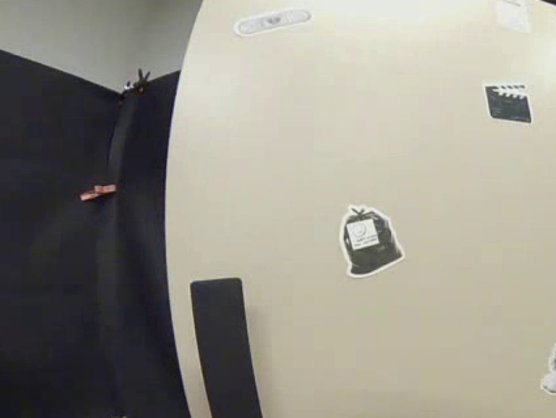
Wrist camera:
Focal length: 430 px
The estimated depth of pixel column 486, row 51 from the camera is 0.322 m.
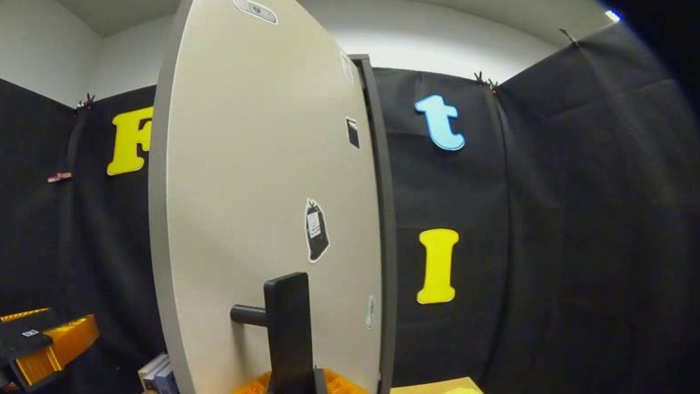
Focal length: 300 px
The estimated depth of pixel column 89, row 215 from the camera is 0.633 m.
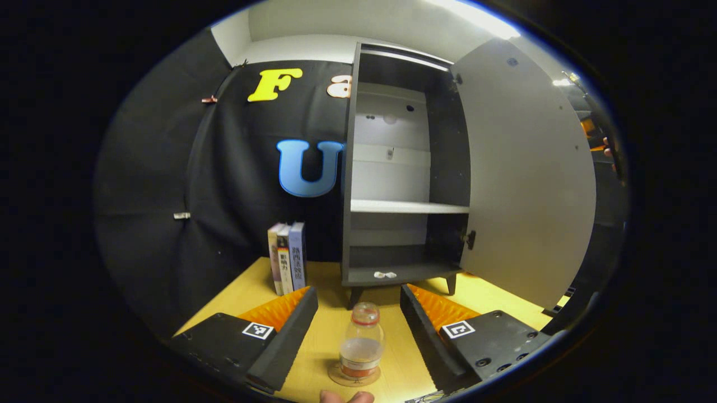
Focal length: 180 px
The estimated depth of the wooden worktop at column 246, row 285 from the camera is 0.468 m.
